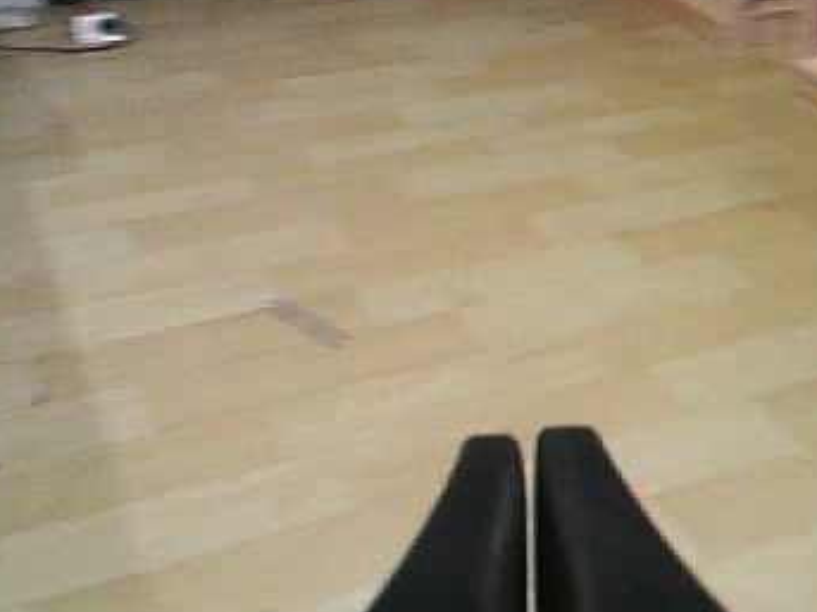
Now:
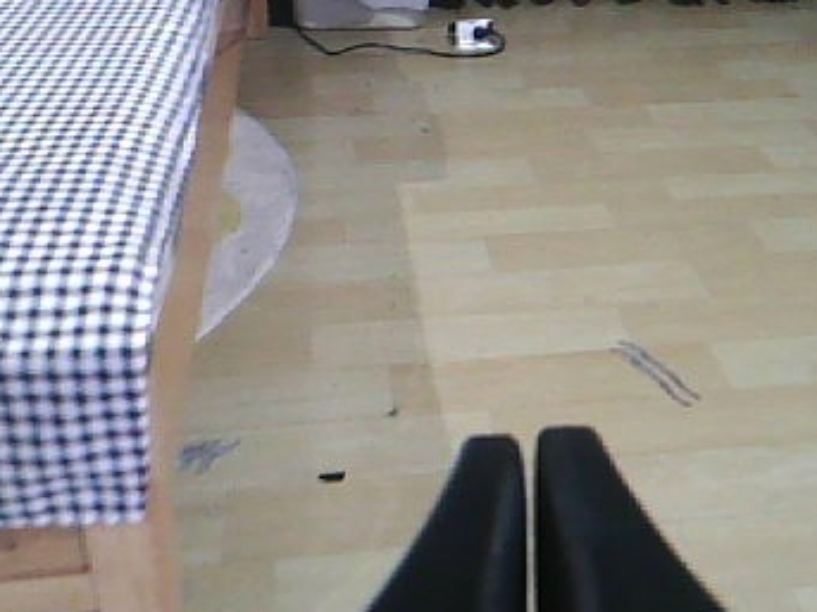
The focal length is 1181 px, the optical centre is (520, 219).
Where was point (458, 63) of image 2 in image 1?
[84, 57]
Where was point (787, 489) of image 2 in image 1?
[431, 403]
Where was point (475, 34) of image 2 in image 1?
[100, 28]
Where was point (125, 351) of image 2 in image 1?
out of view
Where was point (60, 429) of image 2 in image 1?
out of view
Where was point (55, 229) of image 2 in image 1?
out of view
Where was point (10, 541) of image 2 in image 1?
out of view
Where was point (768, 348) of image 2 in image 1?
[409, 286]
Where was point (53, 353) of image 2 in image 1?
out of view
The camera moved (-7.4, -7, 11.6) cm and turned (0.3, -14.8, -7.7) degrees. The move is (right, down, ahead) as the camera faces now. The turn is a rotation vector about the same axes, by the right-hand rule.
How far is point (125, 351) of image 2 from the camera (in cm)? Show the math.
Same point in image 1: out of view, so can't triangulate
Depth by eye ≈ 98.5 cm
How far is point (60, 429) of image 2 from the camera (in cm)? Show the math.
Same point in image 1: out of view, so can't triangulate
Depth by eye ≈ 100.0 cm
